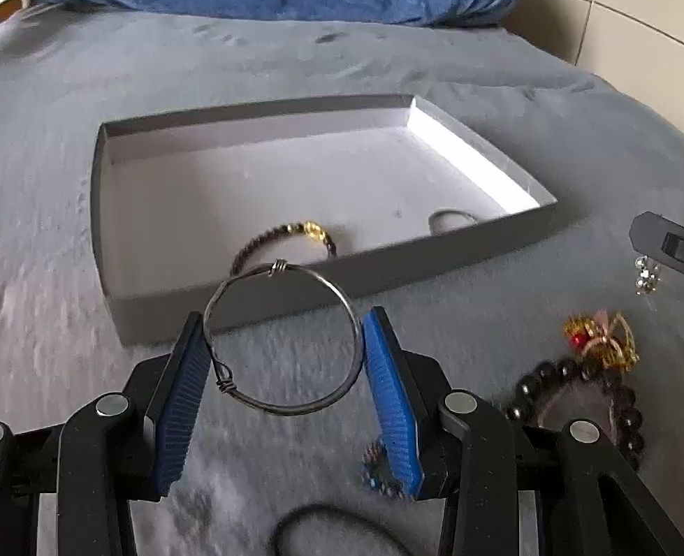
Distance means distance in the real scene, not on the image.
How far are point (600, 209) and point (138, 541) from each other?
42.0cm

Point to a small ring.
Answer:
(450, 217)

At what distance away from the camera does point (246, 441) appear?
16.7 cm

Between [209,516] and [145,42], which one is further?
[145,42]

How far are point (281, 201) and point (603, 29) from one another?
5.210 feet

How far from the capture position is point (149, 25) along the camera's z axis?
2.113 ft

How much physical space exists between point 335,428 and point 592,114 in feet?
2.129

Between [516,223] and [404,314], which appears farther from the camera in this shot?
[516,223]

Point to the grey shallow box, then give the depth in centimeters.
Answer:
[334, 270], 20.6 centimeters

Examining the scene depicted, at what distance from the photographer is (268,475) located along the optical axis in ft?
0.521

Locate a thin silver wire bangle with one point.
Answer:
(282, 339)

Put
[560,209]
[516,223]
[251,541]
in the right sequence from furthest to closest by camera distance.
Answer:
1. [560,209]
2. [516,223]
3. [251,541]

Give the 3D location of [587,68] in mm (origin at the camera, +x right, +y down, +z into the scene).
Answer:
(977, -748, 1316)

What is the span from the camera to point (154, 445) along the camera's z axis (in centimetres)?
6.8

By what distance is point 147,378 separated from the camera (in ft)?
0.274

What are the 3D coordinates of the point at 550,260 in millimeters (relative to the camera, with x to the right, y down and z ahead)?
(152, -8, 286)

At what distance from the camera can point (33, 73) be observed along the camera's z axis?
41.8 centimetres

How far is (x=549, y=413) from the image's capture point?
19.3 cm

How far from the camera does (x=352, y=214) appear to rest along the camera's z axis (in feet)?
0.957

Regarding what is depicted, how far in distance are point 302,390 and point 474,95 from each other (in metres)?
0.510
